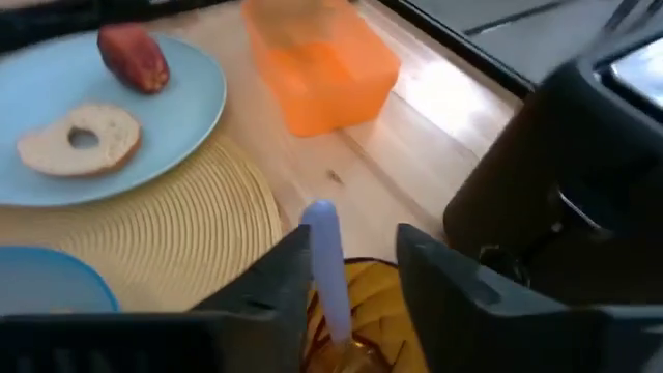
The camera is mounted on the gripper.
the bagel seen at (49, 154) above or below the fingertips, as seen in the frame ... above
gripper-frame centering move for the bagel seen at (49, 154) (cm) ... left: 26.7, then down: 2.6
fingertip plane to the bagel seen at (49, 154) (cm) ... 20.1
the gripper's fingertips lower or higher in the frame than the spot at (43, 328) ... higher
